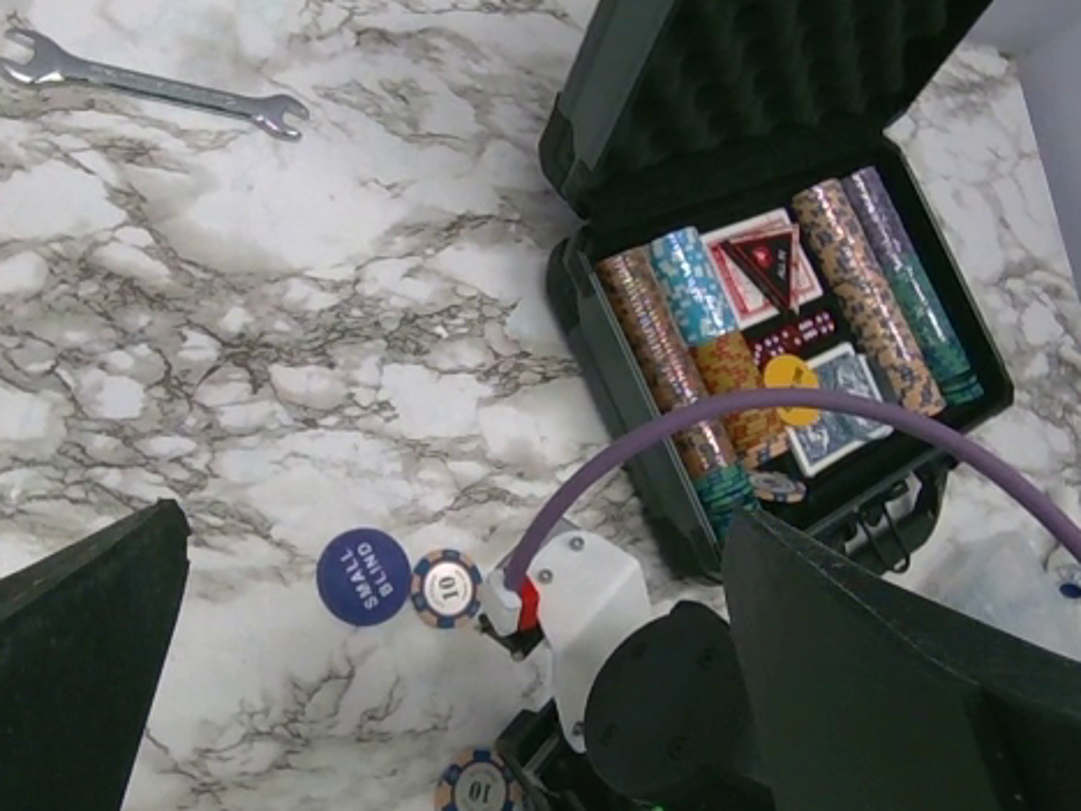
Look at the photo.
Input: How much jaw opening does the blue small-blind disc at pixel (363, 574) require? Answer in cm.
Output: Around 4.7 centimetres.
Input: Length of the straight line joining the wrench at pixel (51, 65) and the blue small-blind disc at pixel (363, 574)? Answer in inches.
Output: Around 11.5 inches.
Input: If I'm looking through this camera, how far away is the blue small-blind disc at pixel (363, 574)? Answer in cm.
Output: Around 44.6 centimetres.
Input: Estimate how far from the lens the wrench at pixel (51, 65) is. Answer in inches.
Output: Around 17.3 inches.
